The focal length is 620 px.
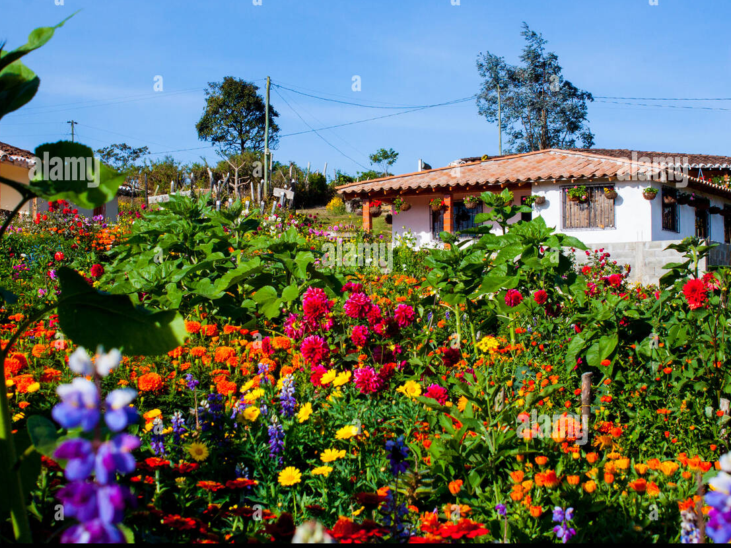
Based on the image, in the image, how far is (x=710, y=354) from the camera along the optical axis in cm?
314

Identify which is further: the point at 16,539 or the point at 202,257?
the point at 202,257

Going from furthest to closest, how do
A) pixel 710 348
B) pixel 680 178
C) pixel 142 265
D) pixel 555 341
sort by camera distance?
pixel 680 178 → pixel 142 265 → pixel 555 341 → pixel 710 348

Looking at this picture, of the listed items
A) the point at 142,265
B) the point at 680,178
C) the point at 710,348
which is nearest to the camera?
the point at 710,348

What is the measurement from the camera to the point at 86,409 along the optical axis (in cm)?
69

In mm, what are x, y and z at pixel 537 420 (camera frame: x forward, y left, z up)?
(2718, -758, -649)

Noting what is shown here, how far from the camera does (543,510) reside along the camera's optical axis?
202 centimetres

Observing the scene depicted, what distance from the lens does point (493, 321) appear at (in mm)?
4448

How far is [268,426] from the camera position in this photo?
244 cm

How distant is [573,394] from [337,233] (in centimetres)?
987

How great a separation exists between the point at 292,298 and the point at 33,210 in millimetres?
13592

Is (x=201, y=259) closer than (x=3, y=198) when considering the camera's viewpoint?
Yes

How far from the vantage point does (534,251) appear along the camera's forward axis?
433 cm

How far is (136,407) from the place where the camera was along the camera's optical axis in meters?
2.86

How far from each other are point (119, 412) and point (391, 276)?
762 centimetres

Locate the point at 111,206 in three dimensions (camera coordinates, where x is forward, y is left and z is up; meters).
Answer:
(26.73, 11.07, 2.94)

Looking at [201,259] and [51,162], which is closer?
[51,162]

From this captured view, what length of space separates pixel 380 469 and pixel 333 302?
1.91 metres

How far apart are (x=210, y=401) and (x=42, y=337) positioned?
73.5 inches

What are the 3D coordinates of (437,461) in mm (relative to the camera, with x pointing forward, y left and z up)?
(2217, -260, -677)

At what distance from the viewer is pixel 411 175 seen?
21049 millimetres

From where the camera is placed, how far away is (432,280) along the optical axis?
460 cm

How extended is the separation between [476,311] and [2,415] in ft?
12.7
